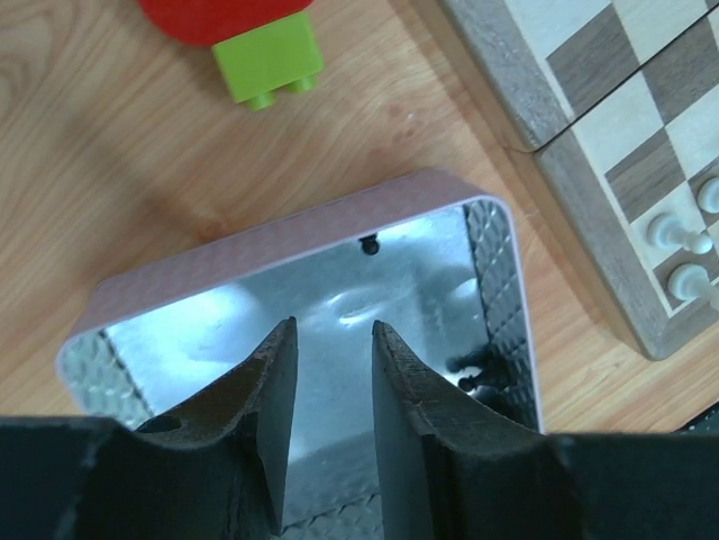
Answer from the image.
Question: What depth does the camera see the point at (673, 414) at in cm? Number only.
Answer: 31.4

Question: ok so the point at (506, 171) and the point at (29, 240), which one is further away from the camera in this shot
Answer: point at (506, 171)

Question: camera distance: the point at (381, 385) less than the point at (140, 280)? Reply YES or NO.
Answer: YES.

